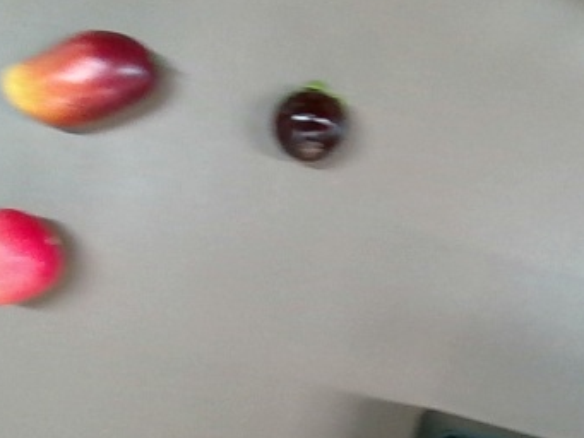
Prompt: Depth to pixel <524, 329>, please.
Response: Roughly 22.8 inches

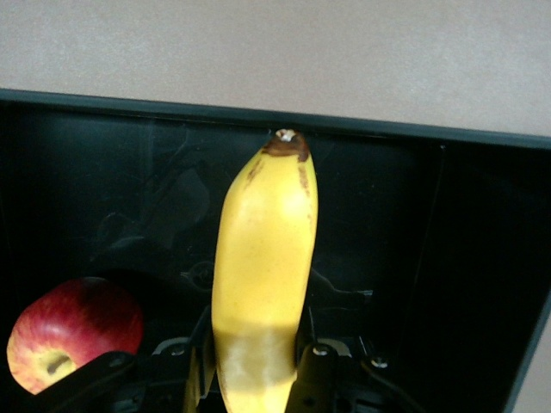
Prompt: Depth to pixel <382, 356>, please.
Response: Roughly 4.3 inches

